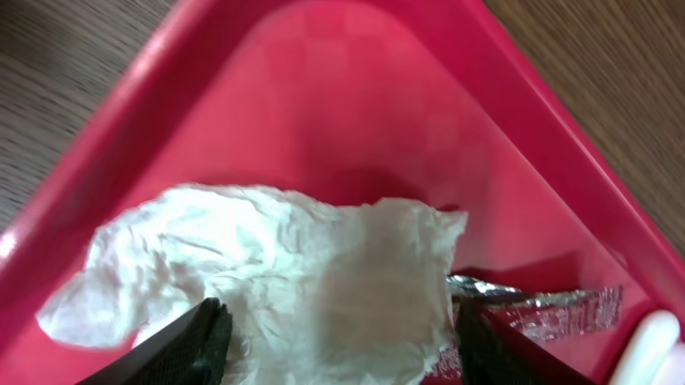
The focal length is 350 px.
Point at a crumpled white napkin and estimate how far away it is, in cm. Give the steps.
Pixel: (279, 268)
Edge pixels: (81, 271), (451, 303)
Size in pixels = √((451 - 81)² + (303 - 271)²) = 371 px
True size ≈ 11.6 cm
Distance = focal length × true size / size in pixels = 350 × 11.6 / 371 = 10.9 cm
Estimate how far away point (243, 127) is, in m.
0.105
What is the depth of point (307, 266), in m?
0.108
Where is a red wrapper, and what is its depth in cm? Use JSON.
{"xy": [546, 305], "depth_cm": 14.8}
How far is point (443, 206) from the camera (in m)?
0.129
